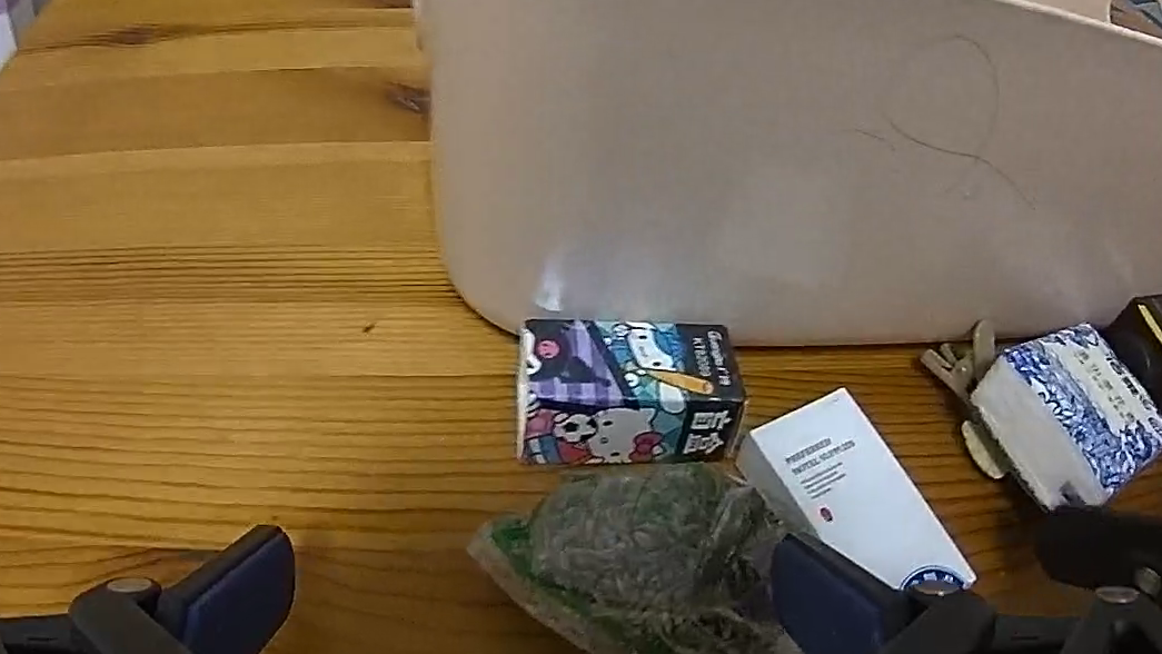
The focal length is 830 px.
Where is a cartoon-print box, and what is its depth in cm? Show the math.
Pixel: (631, 390)
Endpoints: (517, 392), (744, 392)
Size in pixels = 744 - 517 = 227 px
Actual size ~ 5.1 cm
Distance = focal length * actual size / size in pixels = 830 * 5.1 / 227 = 18.6 cm
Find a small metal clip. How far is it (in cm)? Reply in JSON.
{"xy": [967, 378], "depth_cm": 20.6}
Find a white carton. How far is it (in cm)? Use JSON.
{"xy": [856, 489], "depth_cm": 17.7}
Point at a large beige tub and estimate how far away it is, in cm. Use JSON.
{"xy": [814, 83], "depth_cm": 13.8}
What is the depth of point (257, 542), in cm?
13.0
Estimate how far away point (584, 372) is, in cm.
18.2
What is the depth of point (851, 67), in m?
0.135
